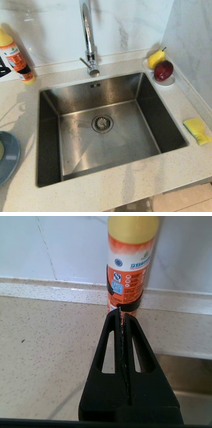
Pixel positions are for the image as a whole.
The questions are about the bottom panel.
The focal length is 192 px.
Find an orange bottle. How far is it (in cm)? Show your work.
Position in the image: (129, 269)
Endpoints: (107, 265), (148, 266)
Size in pixels = sqrt((148 - 107)**2 + (266 - 265)**2) = 41 px
Actual size ~ 5.1 cm
Depth = focal length * actual size / size in pixels = 192 * 5.1 / 41 = 23.9 cm
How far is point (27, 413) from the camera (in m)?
0.28
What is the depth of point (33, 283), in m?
0.36
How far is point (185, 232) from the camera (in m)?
0.25
